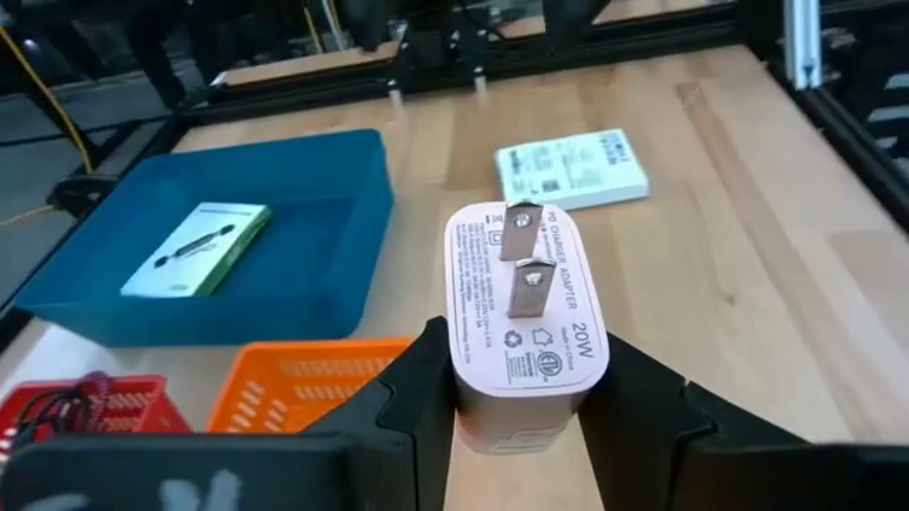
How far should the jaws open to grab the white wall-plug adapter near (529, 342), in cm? Around 2.7cm across.
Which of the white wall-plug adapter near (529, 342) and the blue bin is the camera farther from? The blue bin is more distant.
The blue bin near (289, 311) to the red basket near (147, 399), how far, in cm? The distance is about 9.9cm.
